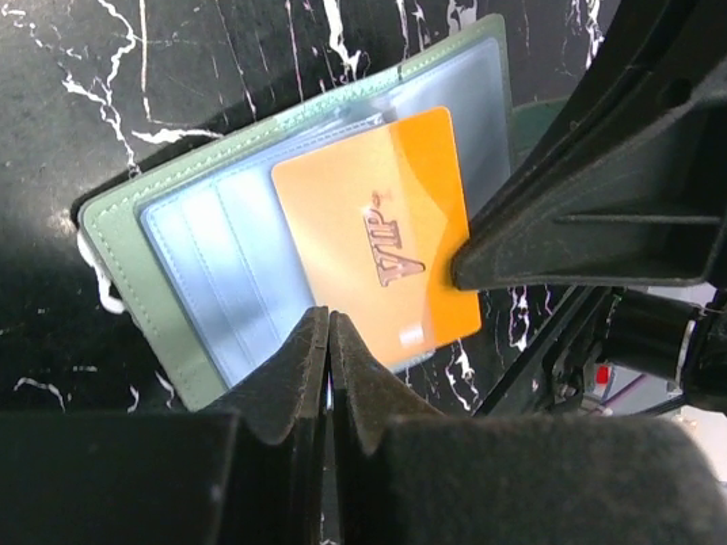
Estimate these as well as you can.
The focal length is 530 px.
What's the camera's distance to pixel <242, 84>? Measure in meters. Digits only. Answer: 0.152
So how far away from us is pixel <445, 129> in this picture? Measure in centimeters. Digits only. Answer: 15.4
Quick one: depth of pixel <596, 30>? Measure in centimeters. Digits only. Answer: 32.5
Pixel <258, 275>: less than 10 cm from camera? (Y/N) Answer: N
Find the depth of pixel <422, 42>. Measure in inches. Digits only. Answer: 8.2
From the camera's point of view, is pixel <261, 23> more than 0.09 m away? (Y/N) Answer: Y
